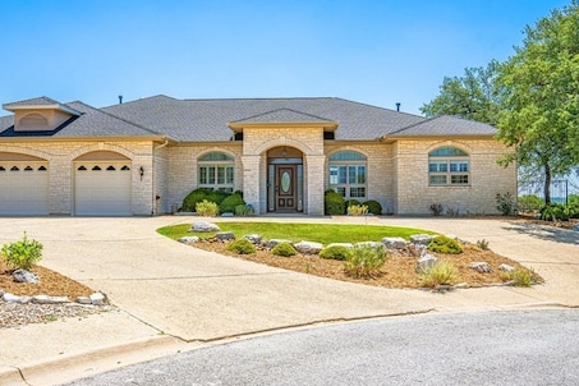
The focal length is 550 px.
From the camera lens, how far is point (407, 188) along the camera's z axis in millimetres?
25544

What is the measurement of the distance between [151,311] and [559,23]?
24.1m

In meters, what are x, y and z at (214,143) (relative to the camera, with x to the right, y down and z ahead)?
(-3.63, -2.36, 26.27)

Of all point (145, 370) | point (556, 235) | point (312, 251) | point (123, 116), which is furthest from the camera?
point (123, 116)

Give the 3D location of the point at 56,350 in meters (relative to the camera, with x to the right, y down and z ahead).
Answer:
(-2.46, 1.67, 5.71)

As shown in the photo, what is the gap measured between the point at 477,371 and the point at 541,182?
27.0 meters

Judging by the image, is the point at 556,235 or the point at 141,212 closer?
the point at 556,235

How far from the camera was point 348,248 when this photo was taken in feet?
42.4

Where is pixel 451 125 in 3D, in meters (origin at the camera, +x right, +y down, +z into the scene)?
(7.49, -3.13, 26.22)

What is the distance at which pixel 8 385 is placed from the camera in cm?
491

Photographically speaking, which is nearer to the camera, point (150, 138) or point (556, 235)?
point (556, 235)

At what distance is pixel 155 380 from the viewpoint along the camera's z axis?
5156 millimetres

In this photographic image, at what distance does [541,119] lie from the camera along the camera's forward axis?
19.1 metres

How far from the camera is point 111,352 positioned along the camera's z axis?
19.5ft

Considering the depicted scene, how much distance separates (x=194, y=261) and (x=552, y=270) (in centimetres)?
800

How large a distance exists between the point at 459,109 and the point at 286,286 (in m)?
35.3

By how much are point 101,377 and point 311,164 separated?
20.0 m

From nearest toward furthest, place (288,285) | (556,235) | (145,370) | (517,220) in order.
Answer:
(145,370), (288,285), (556,235), (517,220)

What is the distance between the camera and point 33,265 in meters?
9.45

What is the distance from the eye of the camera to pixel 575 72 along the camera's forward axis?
62.5 ft

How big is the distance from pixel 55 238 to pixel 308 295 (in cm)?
857

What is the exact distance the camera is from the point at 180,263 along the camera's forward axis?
1164cm
